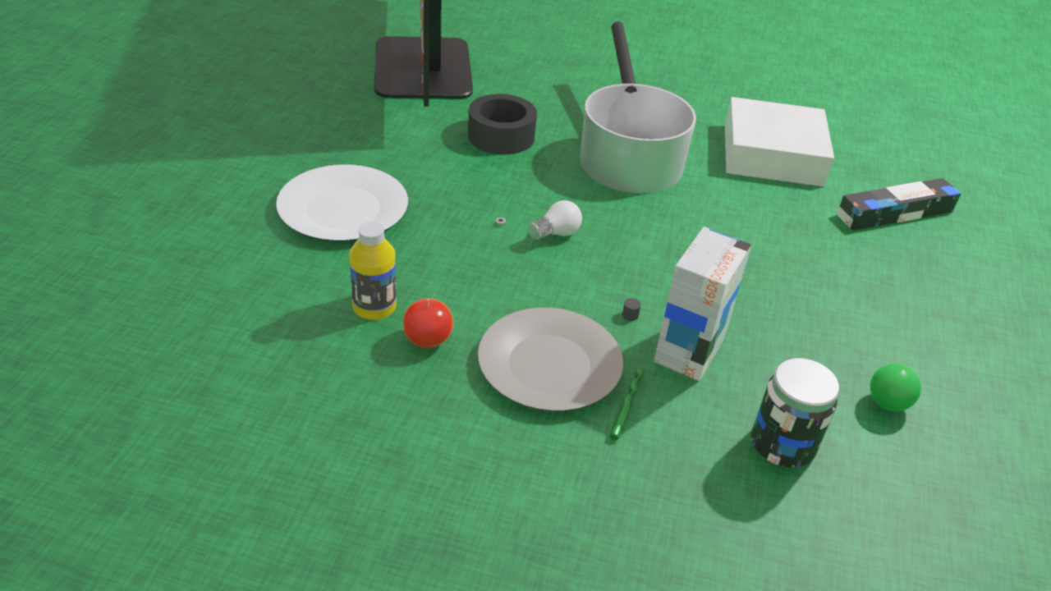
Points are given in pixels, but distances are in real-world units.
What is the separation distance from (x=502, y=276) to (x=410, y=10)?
0.838 metres

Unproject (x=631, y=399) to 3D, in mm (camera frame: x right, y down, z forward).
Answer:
(123, 121, 1100)

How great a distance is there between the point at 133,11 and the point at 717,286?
51.84 inches

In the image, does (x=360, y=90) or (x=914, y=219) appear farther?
(x=360, y=90)

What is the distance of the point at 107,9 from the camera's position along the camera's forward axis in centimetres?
178.0

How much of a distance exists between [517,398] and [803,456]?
1.057 feet

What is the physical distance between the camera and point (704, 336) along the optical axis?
1097mm

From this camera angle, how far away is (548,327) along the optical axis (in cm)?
118.3

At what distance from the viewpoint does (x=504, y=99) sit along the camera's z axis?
1534 millimetres

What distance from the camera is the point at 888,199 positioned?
141.0 centimetres

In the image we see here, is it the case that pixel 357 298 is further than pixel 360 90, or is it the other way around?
pixel 360 90

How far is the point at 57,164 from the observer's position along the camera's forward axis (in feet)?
4.550

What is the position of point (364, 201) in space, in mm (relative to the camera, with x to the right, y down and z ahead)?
(-234, -136, 1365)

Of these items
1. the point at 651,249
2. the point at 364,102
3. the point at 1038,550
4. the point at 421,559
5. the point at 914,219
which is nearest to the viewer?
the point at 421,559

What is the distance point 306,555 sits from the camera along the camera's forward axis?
36.22 inches

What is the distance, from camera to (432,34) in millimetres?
1621

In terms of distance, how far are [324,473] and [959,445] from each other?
2.371 feet
